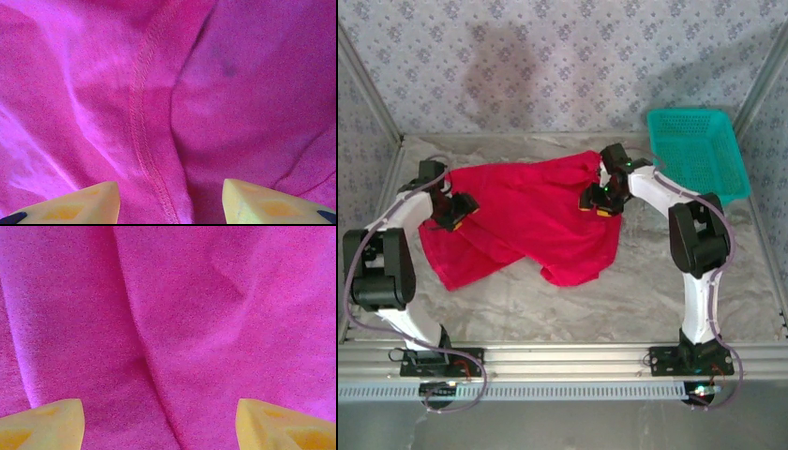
Prompt: From this vantage point, how far off is the t-shirt at pixel [160, 319] in centimetres? Round it.
Response: 15

